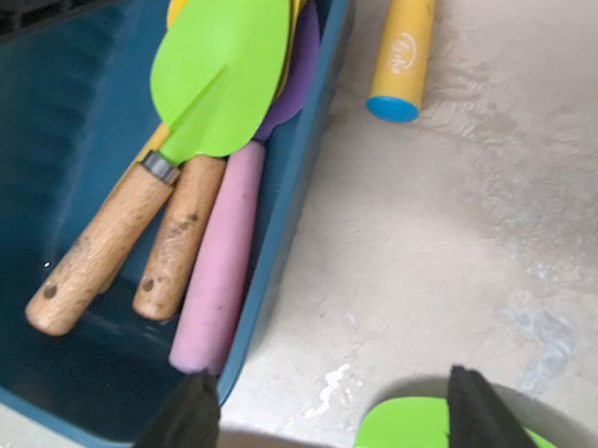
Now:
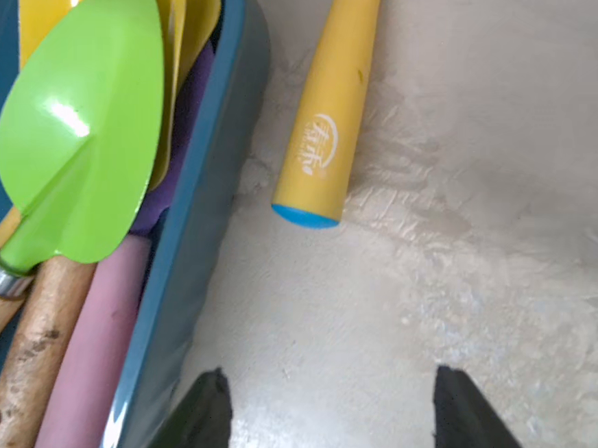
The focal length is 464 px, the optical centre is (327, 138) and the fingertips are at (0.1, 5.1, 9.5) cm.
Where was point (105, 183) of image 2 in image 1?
[237, 99]
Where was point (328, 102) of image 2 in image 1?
[408, 25]
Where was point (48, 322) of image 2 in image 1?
[191, 207]
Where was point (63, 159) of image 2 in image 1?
[203, 84]
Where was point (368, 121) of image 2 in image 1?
[432, 52]
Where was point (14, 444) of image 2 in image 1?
[162, 306]
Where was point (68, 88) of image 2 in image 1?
[211, 28]
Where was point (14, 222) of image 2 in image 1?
[164, 133]
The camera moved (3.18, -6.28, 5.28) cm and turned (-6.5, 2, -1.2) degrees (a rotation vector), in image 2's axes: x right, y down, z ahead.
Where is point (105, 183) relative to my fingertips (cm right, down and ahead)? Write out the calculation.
Match in image 1: (237, 99)
Lens distortion: small
Without the rotation = (237, 99) rotated by (6.5, -2, 1.2) degrees = (220, 43)
Shift in y = 43 - 183 = -140 px
Pixels from centre = 43 - 138 = -95 px
Depth = (focal length * move down - pixels from centre * move ahead) / shift = (464 * (-6.28) - (-95) * 5.28) / (-140) = (-2913.92 - (-501.6)) / (-140) = -2412.32 / (-140) = 17.2 cm
Right of the camera = (x - centre x) * depth / focal length = (105 - 327) * 17.2 / 464 = -8.2 cm
Down from the camera = (y - centre y) * depth / focal length = (183 - 138) * 17.2 / 464 = 1.7 cm
From the fingertips = (right, down, depth) - fingertips = (-8.2, 1.7, 17.2) - (0.1, 5.1, 9.5) = (-8.3, -3.4, 7.7) cm
Would closing now pinch that exact spot? no
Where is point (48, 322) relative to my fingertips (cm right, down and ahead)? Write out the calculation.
Match in image 1: (191, 207)
Lens distortion: small
Without the rotation = (191, 207) rotated by (6.5, -2, 1.2) degrees = (174, 151)
Shift in y = 151 - 322 = -171 px
Pixels from centre = 151 - 138 = 13 px
Depth = (focal length * move down - pixels from centre * move ahead) / shift = (464 * (-6.28) - 13 * 5.28) / (-171) = (-2913.92 - 68.64) / (-171) = -2982.56 / (-171) = 17.4 cm
Right of the camera ~ -10.5 cm
Down from the camera ~ 6.4 cm
From the fingertips = (right, down, depth) - fingertips = (-10.5, 6.4, 17.4) - (0.1, 5.1, 9.5) = (-10.6, 1.3, 7.9) cm
Would closing now pinch that exact spot? no
